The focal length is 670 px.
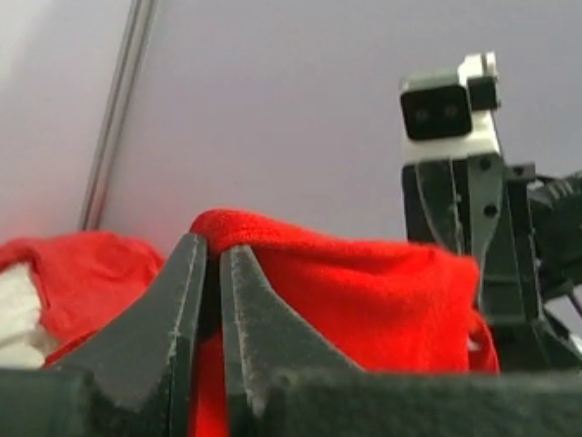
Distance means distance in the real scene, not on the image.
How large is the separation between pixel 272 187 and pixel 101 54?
34.6cm

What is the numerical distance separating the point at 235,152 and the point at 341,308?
891mm

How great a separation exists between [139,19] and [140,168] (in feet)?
0.819

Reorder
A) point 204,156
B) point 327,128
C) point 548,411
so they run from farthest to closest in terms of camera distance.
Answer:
point 204,156, point 327,128, point 548,411

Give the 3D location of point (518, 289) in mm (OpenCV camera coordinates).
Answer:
(126, 39, 393)

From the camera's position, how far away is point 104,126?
3.657 feet

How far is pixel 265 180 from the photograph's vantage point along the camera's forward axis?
102.4 centimetres

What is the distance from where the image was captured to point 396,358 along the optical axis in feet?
0.557

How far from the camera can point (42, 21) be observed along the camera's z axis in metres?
0.897

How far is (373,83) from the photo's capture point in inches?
36.32

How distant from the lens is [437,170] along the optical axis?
0.426 meters

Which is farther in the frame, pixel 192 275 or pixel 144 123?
pixel 144 123

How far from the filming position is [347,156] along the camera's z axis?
956 mm

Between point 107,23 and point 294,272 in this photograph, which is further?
point 107,23

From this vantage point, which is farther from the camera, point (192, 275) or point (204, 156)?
point (204, 156)

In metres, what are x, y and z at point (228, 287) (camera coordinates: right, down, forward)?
(-0.011, 0.011, 0.112)

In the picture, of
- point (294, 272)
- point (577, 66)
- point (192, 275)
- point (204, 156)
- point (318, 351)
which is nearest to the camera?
point (318, 351)

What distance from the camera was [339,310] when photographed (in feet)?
0.539

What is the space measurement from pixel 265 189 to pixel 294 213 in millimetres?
60

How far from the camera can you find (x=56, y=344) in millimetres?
922

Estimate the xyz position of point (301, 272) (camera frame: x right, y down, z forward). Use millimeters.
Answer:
(2, 12, 157)

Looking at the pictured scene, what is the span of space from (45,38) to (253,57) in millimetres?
305

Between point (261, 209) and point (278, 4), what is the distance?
0.309 metres
